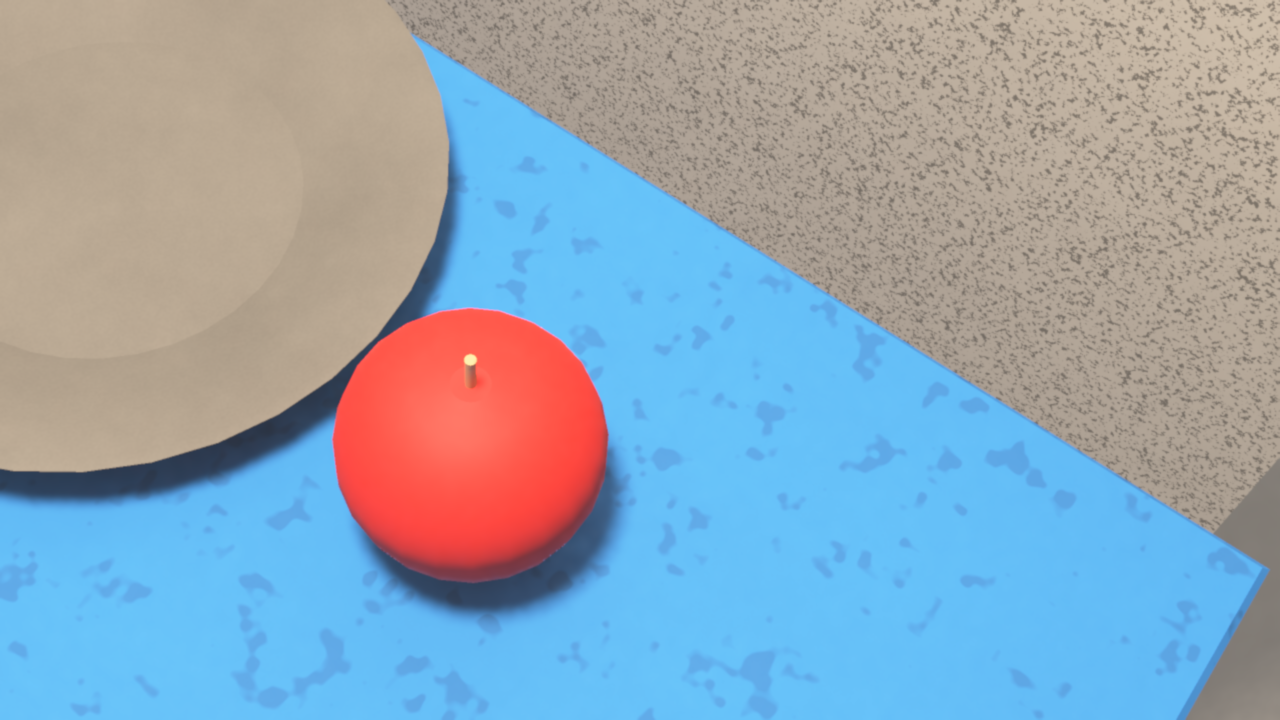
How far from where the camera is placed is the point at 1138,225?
629mm

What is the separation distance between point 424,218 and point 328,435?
0.058 metres

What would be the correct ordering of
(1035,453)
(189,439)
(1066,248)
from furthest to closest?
1. (1066,248)
2. (1035,453)
3. (189,439)

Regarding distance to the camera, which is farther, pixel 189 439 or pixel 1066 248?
pixel 1066 248

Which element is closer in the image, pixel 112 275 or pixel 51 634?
pixel 51 634

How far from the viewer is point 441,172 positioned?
1.449 ft

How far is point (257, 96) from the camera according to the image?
1.532 feet

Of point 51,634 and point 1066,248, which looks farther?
point 1066,248

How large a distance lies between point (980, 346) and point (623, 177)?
1.022 ft

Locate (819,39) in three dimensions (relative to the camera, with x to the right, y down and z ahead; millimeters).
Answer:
(67, -119, 660)

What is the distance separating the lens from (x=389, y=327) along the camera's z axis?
0.440 m

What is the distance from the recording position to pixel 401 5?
82.1 centimetres

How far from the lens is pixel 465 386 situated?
1.215ft

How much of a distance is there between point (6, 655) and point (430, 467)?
109 mm

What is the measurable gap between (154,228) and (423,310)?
70 mm

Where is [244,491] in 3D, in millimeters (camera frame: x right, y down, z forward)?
(-92, 31, 416)

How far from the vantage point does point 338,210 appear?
0.446 m

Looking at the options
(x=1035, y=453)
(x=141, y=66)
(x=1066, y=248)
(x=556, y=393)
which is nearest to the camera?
(x=556, y=393)

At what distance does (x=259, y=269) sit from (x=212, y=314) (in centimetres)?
1.7

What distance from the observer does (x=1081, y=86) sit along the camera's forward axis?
0.597 m

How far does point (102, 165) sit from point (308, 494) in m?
0.107

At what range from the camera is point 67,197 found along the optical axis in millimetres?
447

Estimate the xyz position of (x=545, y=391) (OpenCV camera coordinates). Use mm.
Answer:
(-20, 7, 375)
